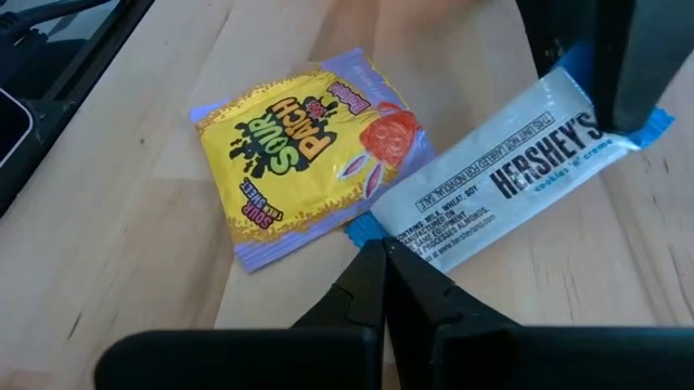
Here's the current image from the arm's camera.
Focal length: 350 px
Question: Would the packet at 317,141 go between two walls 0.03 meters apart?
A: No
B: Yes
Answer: A

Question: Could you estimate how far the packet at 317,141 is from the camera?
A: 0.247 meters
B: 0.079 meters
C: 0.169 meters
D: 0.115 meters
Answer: D

